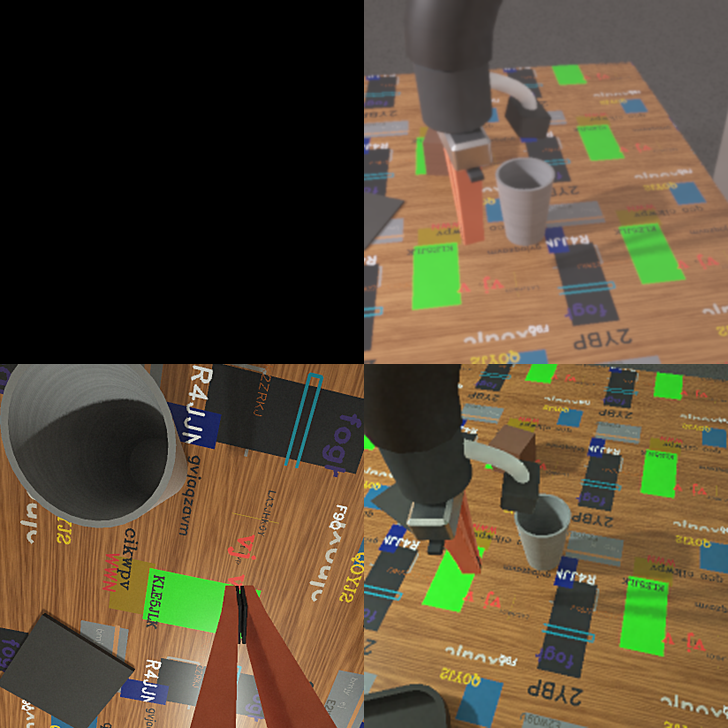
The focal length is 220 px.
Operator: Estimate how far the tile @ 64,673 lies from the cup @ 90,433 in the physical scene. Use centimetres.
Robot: approx 22.3 cm
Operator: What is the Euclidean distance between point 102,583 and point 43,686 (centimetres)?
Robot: Best guess: 12.9 cm.
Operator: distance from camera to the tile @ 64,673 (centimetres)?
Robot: It's 23.7 cm away.
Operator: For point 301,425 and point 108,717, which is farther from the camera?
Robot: It would be point 108,717.
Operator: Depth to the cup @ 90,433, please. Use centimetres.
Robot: Roughly 13.2 cm.
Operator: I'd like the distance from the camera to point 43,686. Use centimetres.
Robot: I'd estimate 24.5 cm.
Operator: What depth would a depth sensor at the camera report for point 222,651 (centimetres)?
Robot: Somewhere near 7.0 cm.
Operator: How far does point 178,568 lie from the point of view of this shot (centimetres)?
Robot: Maybe 19.2 cm.
